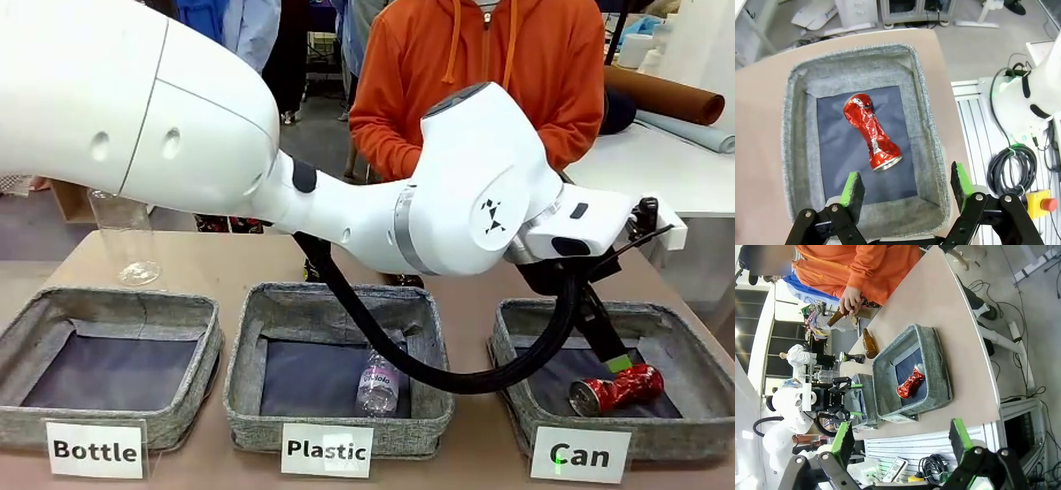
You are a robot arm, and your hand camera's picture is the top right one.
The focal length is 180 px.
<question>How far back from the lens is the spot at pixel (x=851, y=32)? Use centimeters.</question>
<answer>140.4 centimeters, roughly.</answer>
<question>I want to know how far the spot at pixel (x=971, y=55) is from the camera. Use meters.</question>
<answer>I'd estimate 1.374 meters.</answer>
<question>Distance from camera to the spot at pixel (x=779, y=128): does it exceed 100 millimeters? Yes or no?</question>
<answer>yes</answer>
